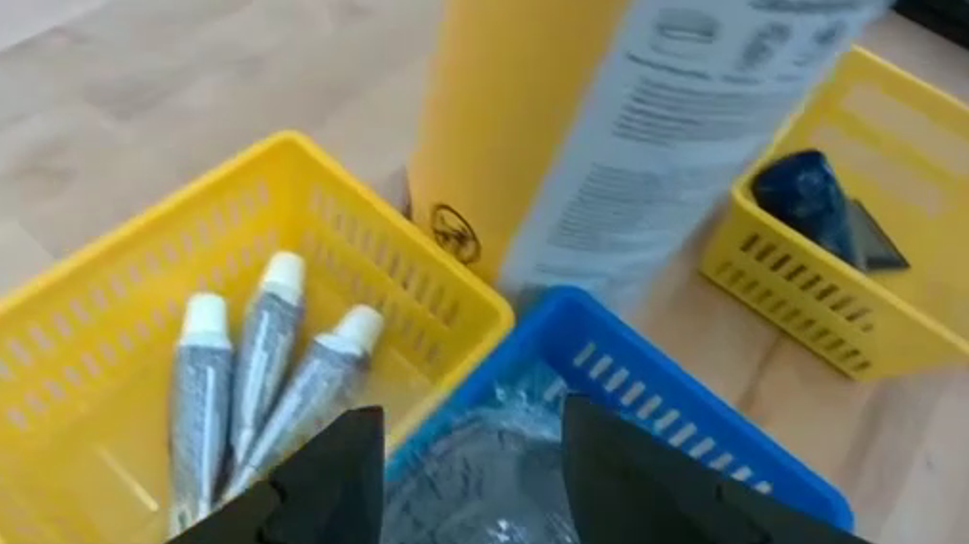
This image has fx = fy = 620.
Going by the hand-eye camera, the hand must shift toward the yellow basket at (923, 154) up.
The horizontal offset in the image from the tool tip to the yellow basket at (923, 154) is 25.2 centimetres right.
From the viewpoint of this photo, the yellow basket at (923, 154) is 31.4 centimetres away.
